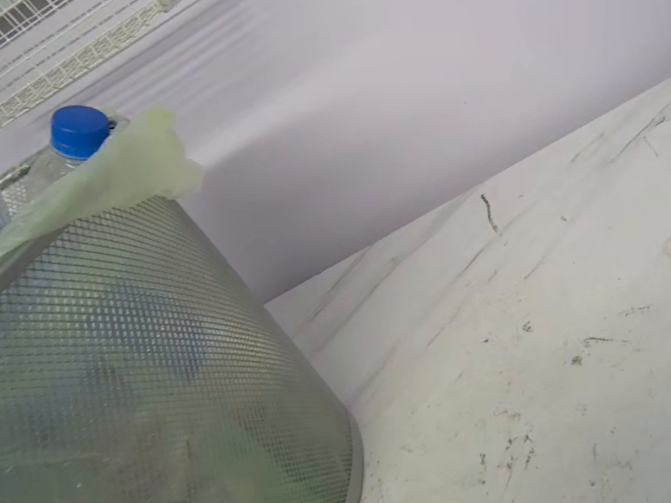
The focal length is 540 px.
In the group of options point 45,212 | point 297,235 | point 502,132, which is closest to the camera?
point 45,212

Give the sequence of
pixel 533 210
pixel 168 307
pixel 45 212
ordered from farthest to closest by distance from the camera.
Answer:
pixel 533 210 > pixel 168 307 > pixel 45 212

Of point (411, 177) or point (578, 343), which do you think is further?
point (411, 177)

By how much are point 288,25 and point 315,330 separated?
297mm

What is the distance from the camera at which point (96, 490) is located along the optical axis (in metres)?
0.30

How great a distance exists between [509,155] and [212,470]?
446mm

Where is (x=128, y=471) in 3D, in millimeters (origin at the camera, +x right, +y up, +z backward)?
(-99, -103, -311)

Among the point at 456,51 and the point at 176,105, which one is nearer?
the point at 456,51

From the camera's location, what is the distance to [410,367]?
485 millimetres

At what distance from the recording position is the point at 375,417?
0.47 m

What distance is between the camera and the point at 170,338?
1.036 feet

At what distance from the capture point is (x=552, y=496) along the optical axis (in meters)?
0.33

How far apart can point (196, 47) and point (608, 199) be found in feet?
1.39

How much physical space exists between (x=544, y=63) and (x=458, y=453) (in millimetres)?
392

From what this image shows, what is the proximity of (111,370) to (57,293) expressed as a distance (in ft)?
0.15

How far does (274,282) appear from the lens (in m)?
0.72

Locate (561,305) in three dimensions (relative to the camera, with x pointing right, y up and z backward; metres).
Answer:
(0.188, -0.042, -0.424)

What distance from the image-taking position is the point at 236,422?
346 millimetres

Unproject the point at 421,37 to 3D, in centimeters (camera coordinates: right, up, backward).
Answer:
(9.2, 20.9, -54.8)

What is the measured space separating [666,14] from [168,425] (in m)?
0.58

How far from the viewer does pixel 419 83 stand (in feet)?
1.88

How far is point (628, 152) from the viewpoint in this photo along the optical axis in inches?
19.34
